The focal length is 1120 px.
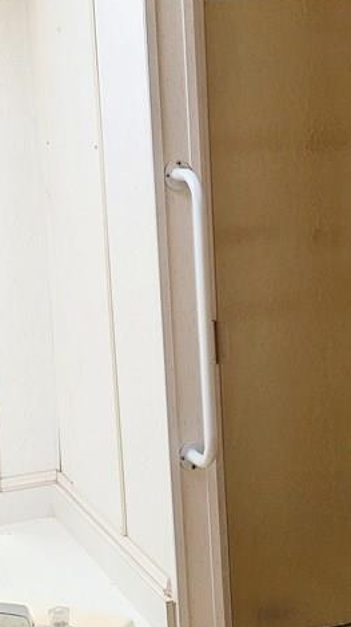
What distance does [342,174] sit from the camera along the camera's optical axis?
7.70 ft

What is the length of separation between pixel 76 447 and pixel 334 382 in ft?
2.16

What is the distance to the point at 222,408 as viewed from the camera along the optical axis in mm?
2302

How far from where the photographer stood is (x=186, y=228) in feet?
6.71

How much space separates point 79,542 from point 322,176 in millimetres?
1026

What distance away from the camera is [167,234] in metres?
2.03

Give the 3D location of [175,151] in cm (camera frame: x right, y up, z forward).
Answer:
(0, 29, 201)

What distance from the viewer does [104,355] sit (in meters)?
2.38

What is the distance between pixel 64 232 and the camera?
8.44ft

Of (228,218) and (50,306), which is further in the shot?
(50,306)

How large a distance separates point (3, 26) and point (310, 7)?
78 cm

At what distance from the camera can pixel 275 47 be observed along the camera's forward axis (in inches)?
88.7

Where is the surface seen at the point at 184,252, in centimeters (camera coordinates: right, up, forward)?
(2, 11, 205)

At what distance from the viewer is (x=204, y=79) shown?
86.7 inches

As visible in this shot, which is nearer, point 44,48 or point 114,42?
point 114,42

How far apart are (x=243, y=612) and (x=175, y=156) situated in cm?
98

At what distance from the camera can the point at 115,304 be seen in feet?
7.46

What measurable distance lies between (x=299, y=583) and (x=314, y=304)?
0.60m

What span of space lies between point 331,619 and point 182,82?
1.20 metres

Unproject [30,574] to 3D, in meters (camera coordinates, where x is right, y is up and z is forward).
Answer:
(-0.32, -0.58, 2.48)
